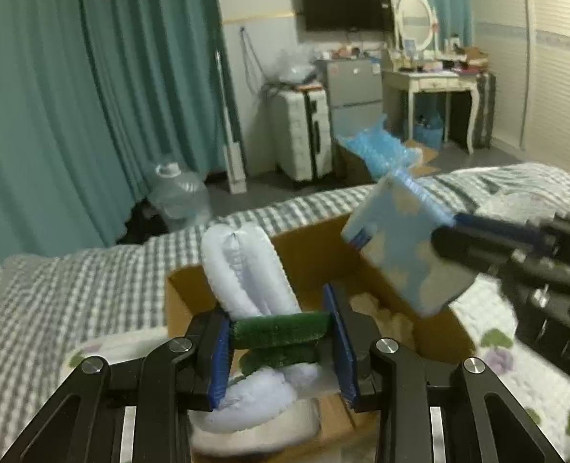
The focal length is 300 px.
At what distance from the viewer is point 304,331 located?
0.311ft

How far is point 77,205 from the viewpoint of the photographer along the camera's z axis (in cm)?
114.8

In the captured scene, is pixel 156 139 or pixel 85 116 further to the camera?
pixel 156 139

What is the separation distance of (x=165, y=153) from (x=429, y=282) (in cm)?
212.9

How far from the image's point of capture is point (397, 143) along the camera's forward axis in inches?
58.22

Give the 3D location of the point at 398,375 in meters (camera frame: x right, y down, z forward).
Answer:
(0.029, 0.037, 0.066)

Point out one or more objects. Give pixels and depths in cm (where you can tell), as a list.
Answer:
- grey checked blanket (57, 305): 35.5 cm
- green band (280, 330)
- water jug (180, 194)
- open cardboard box (317, 247): 30.7 cm

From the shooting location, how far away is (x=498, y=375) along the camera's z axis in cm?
23.7

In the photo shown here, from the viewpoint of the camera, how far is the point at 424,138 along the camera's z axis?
1.92 meters

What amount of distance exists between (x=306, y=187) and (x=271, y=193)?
229 millimetres

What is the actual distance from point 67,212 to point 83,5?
140.5 centimetres

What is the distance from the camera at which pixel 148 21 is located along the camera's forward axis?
56.74 inches

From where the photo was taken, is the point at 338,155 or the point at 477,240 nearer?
the point at 477,240

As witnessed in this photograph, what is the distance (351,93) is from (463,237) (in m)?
1.80

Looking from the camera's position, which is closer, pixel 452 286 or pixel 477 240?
pixel 477 240

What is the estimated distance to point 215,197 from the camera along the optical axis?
199.7 centimetres

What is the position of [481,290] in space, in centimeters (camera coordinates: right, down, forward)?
(25.6, 8.1, 32.2)

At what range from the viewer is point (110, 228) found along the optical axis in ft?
4.86
